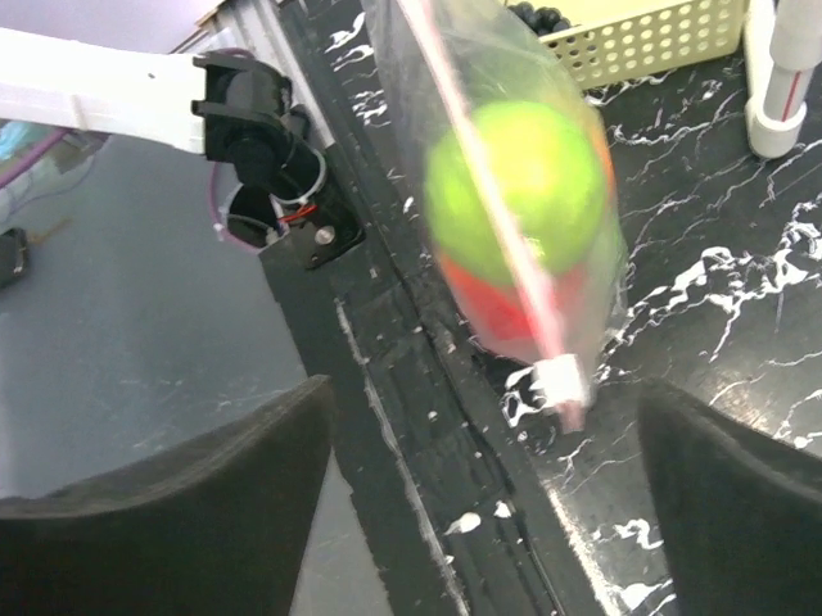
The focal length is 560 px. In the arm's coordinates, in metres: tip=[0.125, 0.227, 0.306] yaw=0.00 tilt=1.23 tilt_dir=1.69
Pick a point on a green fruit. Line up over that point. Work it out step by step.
Green fruit: pixel (542, 157)
Going straight down, the gripper lands at: (606, 462)
Gap right in the image ≈ 0.011 m (as if seen from straight overhead; perspective puts the point's pixel left of the landing spot)
Gap up in the image ≈ 0.094 m
Image right, in the arm's axes = (cos(yaw), sin(yaw)) = (cos(0.00), sin(0.00)) = (1.000, 0.000)
Image up, in the arm's axes = (-sin(yaw), cos(yaw)) = (0.000, 1.000)
Move = gap right × image right + gap up × image up = 0.011 × (1.000, 0.000) + 0.094 × (0.000, 1.000) = (0.011, 0.094) m
Target = tip + move = (0.125, 0.227) + (0.011, 0.094) = (0.136, 0.321) m
Length of the move = √(0.011² + 0.094²) = 0.095 m
Lined up before moving (within 0.02 m)? 0.095 ≥ 0.02, so no
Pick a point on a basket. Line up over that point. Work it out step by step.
Basket: pixel (633, 39)
Going straight down, the gripper lands at: (606, 462)
Gap right in the image ≈ 0.054 m
Gap up in the image ≈ 0.325 m
Image right, in the arm's axes = (cos(yaw), sin(yaw)) = (cos(0.00), sin(0.00)) = (1.000, 0.000)
Image up, in the arm's axes = (-sin(yaw), cos(yaw)) = (0.000, 1.000)
Move = gap right × image right + gap up × image up = 0.054 × (1.000, 0.000) + 0.325 × (0.000, 1.000) = (0.054, 0.325) m
Target = tip + move = (0.125, 0.227) + (0.054, 0.325) = (0.179, 0.552) m
Length of the move = √(0.054² + 0.325²) = 0.329 m
Lined up before moving (within 0.02 m)? 0.329 ≥ 0.02, so no
